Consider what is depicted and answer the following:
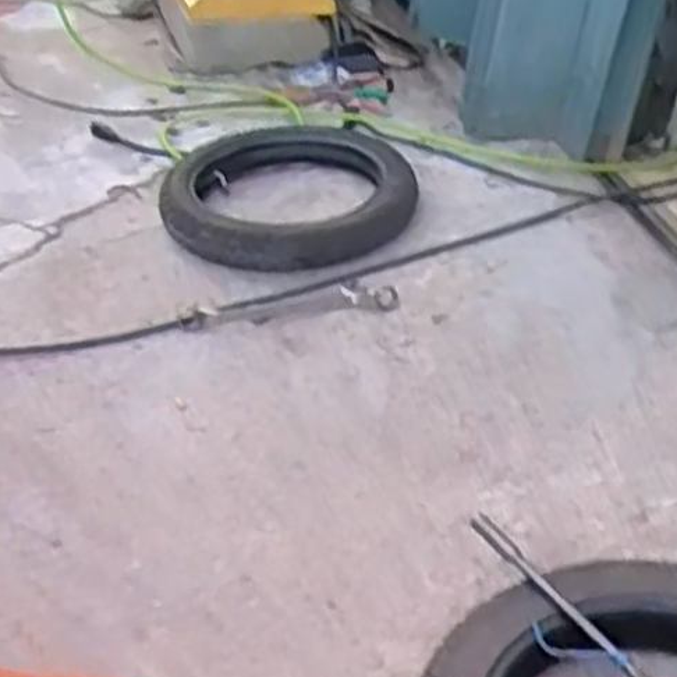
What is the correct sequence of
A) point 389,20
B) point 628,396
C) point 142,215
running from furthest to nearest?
1. point 389,20
2. point 142,215
3. point 628,396

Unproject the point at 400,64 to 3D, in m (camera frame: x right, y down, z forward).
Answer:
(0.116, -0.510, 1.984)

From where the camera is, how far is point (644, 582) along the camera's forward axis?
837 millimetres

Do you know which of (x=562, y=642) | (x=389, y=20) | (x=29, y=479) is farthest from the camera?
(x=389, y=20)

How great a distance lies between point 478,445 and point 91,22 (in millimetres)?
1351

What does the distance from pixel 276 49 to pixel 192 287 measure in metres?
0.814

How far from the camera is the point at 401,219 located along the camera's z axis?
136.2 centimetres

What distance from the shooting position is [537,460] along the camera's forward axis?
1054 millimetres

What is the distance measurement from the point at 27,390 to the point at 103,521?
8.38 inches

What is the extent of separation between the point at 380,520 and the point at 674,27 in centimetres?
93.8

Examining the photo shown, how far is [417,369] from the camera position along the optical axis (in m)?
1.168

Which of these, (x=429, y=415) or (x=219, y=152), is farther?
(x=219, y=152)

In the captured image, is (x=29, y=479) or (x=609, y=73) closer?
(x=29, y=479)

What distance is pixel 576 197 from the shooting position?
1.434 m

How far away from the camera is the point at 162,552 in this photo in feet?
3.090

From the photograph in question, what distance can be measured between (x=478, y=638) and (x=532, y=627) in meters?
0.042

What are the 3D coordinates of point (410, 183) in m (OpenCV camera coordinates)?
(0.094, -0.204, 1.401)

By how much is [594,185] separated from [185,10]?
86.1 cm

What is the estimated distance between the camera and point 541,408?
1.107 m

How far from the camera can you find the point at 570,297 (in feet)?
4.097

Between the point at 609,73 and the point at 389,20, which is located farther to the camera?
the point at 389,20

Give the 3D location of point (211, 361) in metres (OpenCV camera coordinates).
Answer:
(-0.141, 0.025, 1.186)

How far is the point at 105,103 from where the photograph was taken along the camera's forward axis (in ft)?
5.634
